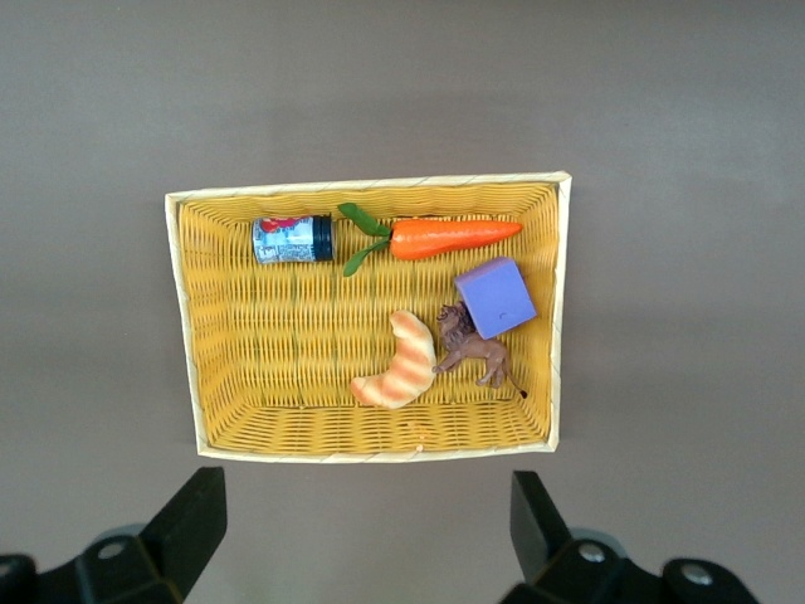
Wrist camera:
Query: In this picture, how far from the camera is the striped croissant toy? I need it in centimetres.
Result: It's about 52.8 cm away.
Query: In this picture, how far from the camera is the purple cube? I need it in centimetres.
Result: It's about 48.4 cm away.
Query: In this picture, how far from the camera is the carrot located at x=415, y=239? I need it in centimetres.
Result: It's about 50.0 cm away.
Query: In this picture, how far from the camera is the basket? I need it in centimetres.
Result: It's about 55.4 cm away.
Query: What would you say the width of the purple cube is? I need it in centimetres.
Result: Close to 6.1 cm.
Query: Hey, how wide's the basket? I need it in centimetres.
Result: That'd be about 38.3 cm.
